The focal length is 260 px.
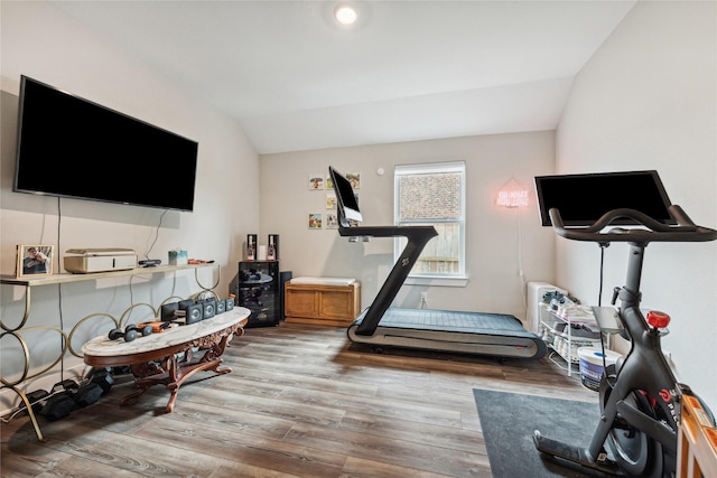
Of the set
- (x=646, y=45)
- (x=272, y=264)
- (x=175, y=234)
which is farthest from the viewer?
(x=272, y=264)

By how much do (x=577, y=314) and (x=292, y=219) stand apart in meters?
3.70

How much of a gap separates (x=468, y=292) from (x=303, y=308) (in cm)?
232

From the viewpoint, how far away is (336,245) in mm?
4082

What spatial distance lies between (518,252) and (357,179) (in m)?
2.43

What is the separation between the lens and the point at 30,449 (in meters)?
1.44

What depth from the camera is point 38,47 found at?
1.90m

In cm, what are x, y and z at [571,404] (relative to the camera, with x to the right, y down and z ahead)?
(152, 118, 188)

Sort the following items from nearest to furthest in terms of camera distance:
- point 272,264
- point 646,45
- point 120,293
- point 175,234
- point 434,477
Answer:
1. point 434,477
2. point 646,45
3. point 120,293
4. point 175,234
5. point 272,264

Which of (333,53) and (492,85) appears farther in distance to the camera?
(492,85)

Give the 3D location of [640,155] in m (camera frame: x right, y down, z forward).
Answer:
(2.09, -0.62, 1.96)

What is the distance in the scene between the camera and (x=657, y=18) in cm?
179

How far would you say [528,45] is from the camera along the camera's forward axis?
2404 mm

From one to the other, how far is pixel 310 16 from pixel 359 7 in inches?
15.6

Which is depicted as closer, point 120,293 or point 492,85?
point 120,293

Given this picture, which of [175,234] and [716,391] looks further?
[175,234]

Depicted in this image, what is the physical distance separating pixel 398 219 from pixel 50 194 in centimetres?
341

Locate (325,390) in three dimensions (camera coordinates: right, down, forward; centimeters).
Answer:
(-25, 116, 203)

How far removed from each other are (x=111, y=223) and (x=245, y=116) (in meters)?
2.27

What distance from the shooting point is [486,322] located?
2.88 metres

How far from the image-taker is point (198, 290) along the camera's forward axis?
329 cm

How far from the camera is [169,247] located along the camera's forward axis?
9.41ft

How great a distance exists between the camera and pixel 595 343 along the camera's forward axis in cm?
235
